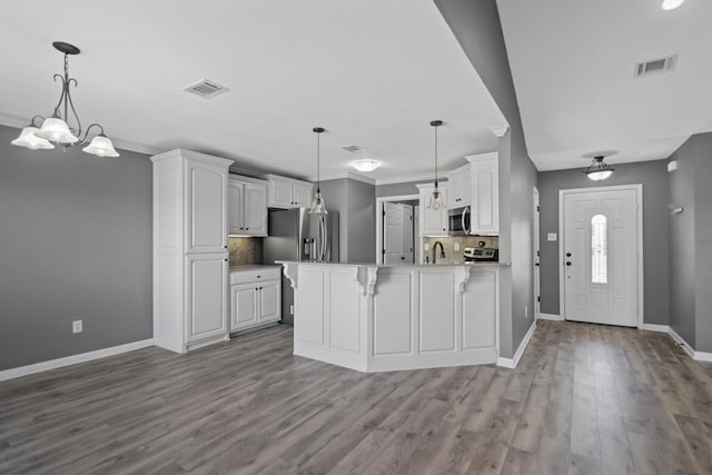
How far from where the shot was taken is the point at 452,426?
247 cm

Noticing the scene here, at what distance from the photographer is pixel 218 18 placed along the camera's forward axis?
6.23 ft

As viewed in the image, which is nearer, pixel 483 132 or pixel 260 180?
pixel 483 132

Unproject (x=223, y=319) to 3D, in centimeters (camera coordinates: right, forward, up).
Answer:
(-168, 461, -104)

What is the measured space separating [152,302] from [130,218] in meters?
1.04

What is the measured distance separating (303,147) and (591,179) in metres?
4.41

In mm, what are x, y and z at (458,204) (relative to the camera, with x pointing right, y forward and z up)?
(1380, 4895, 448)

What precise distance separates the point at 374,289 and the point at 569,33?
113 inches

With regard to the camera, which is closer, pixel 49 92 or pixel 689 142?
pixel 49 92

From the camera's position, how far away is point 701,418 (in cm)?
259

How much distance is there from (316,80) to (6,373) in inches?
149

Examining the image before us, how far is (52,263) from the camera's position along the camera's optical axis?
3.60m

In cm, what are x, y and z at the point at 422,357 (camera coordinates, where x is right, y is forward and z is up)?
(66, 363, -120)

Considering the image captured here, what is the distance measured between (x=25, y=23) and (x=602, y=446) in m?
4.08

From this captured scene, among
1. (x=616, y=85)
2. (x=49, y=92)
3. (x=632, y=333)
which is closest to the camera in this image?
(x=49, y=92)

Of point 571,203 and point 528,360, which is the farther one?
point 571,203

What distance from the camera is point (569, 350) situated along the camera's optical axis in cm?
423

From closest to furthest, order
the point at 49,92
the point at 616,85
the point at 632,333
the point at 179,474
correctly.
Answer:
the point at 179,474
the point at 49,92
the point at 616,85
the point at 632,333

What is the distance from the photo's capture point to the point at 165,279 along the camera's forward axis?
4332mm

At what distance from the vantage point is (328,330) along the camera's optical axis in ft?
12.5

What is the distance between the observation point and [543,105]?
401 centimetres

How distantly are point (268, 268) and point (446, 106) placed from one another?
11.3 feet

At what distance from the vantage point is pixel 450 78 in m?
2.55
